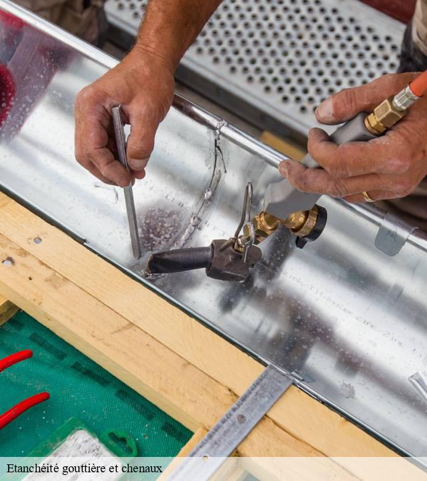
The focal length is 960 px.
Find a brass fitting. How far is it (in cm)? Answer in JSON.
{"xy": [383, 117], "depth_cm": 97.1}
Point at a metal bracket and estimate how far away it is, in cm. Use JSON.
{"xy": [233, 426], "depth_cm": 100.3}
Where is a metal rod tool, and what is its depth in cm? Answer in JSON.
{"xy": [129, 187], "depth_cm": 120.8}
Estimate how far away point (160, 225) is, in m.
1.336
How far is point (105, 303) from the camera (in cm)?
108.8
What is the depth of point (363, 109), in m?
1.022
